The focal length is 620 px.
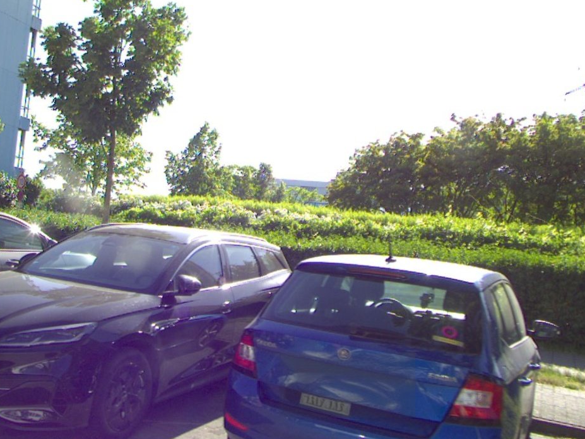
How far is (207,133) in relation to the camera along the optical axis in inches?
1364

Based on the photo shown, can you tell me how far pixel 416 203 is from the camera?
27185 millimetres

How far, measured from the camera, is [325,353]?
3.34 metres

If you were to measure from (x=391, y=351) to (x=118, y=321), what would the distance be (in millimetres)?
1959

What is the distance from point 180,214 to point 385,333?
16628 mm

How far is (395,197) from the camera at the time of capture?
89.7 ft

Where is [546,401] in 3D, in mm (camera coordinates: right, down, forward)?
(2683, 1886, 7020)

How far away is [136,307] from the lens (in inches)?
172

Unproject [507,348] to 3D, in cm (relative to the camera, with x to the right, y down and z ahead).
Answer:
(116, 69, 360)

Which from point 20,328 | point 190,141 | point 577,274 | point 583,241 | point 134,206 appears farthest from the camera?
point 190,141

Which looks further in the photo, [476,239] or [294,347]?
[476,239]

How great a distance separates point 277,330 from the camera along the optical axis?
11.7 ft

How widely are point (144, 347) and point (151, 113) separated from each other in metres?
7.49

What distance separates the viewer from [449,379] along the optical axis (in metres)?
3.19

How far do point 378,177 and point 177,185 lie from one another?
11321 mm

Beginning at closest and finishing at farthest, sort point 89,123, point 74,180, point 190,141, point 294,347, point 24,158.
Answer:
point 294,347, point 89,123, point 74,180, point 190,141, point 24,158

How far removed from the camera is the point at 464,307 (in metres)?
3.44

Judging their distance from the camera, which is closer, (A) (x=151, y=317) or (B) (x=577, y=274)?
(A) (x=151, y=317)

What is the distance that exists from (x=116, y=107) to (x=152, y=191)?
1192 cm

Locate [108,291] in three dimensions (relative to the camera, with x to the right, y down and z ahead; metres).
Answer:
(-1.40, 0.52, 4.55)

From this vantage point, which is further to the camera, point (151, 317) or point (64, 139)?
point (64, 139)

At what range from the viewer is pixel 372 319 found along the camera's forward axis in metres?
3.52

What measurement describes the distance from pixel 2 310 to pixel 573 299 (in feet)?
33.8
